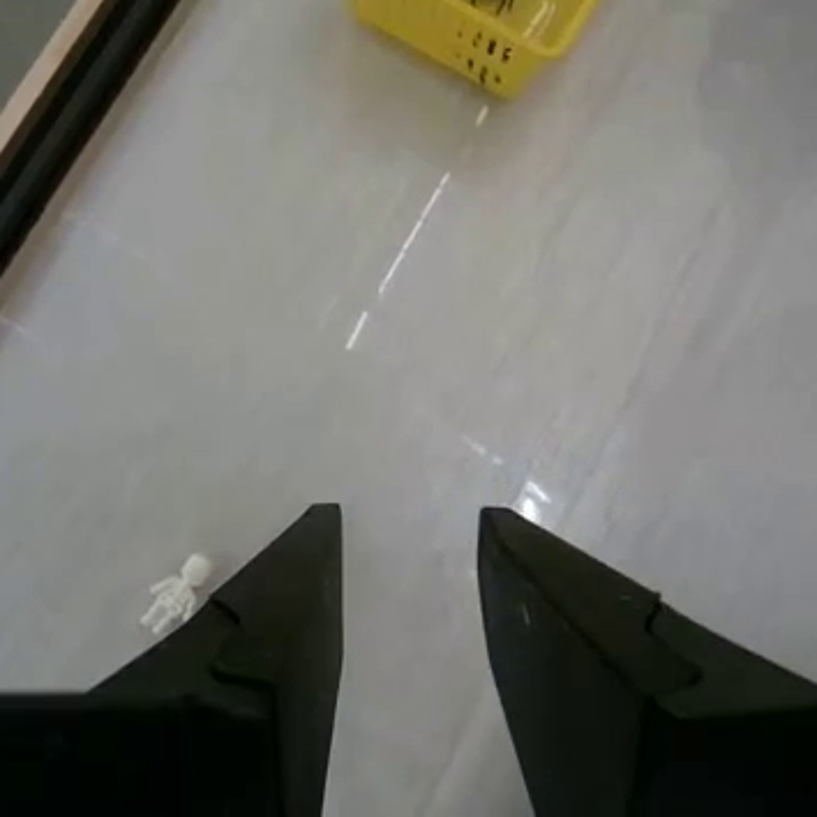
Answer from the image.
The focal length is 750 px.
How far in the gripper's pointing direction does the little white skeleton lie beyond the fingertips? -> 16.1 cm
How big is the sideways gap from the hand to the little white skeleton, and which way? -> 7.8 cm left
How much approach distance remains between the fingertips and the yellow basket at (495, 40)? -> 24.4 cm
lateral/vertical alignment correction for the yellow basket -> 5.0 cm right and 9.4 cm up
Please tell me if, in the camera image, the end effector must shift up or down to be aimed at the little white skeleton. -> down
